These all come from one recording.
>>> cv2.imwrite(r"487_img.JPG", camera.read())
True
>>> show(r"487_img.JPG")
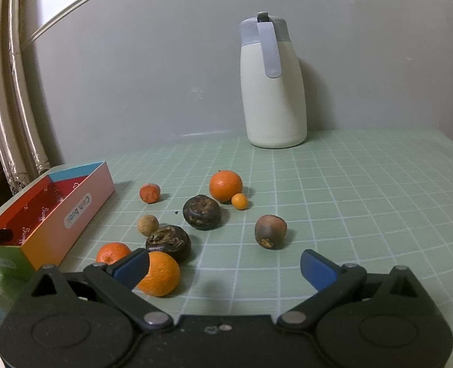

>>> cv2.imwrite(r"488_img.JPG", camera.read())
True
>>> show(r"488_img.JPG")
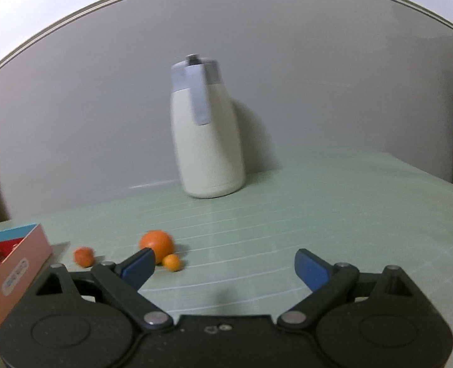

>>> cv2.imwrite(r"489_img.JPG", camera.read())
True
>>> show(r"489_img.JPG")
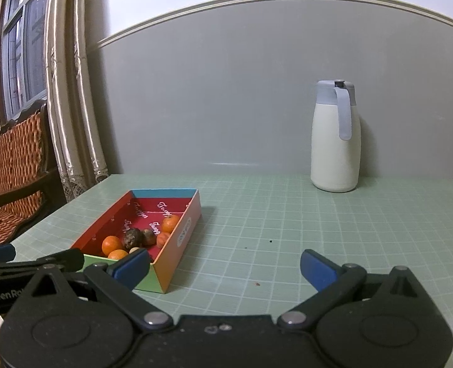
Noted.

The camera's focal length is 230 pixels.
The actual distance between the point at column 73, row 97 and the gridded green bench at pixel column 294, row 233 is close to 90.4 cm.
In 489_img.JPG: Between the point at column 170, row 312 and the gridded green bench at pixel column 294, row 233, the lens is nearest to the point at column 170, row 312.
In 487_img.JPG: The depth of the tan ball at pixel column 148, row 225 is 25.1 cm.
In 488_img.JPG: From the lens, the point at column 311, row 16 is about 46.3 cm away.
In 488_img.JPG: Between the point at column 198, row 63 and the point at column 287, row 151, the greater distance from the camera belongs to the point at column 287, row 151.
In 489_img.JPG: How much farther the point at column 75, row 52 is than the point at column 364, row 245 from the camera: 31.5 cm.
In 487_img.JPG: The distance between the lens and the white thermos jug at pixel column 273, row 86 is 39.6 cm.
